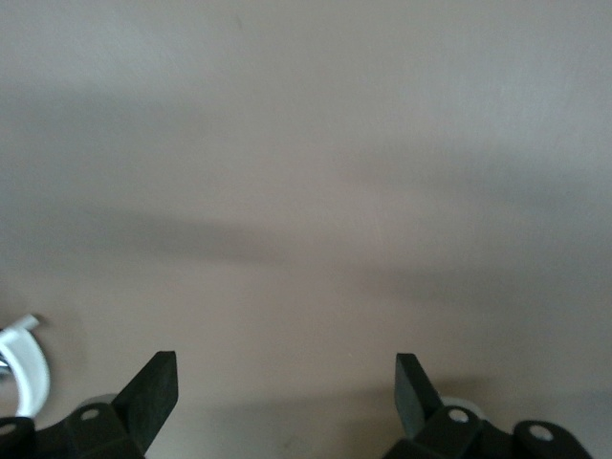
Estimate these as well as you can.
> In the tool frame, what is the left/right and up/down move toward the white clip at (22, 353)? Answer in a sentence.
It's 24.3 cm to the left and 5.8 cm down in the gripper's frame.
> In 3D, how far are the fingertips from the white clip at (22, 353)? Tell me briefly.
Estimated at 29.5 cm.
